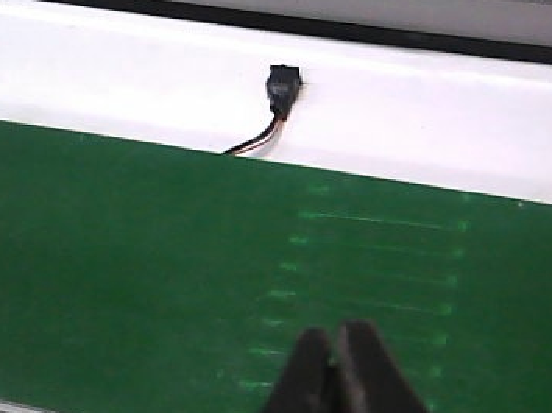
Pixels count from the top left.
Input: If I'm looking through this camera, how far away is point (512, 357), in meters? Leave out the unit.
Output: 0.307
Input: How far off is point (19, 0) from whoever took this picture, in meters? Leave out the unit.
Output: 0.627
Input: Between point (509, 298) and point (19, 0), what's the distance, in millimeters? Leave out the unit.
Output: 476
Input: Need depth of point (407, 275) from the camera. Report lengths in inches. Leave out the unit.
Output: 13.2
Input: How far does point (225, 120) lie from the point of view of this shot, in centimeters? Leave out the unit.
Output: 51.0
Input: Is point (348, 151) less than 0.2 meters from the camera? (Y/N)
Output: N
